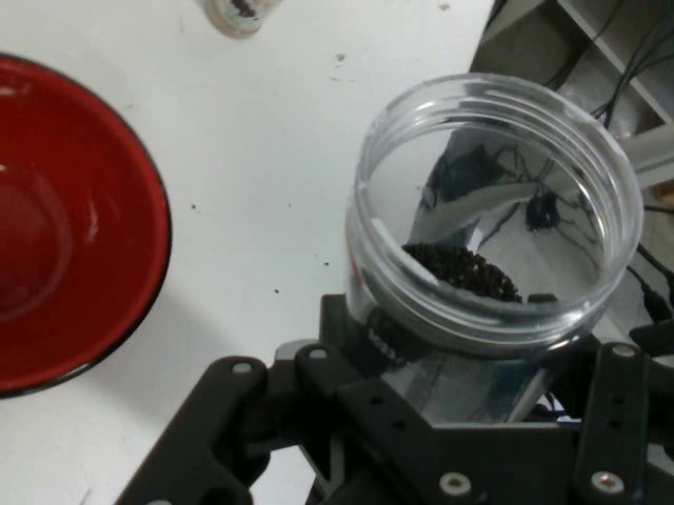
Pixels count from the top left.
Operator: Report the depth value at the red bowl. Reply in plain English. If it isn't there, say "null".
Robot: The red bowl sits about 0.334 metres away.
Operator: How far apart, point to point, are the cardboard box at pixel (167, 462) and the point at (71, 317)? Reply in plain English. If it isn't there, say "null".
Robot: null
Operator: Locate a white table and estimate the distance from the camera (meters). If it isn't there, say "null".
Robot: (263, 157), 0.422 metres
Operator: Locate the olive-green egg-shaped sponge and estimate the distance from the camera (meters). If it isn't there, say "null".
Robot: null
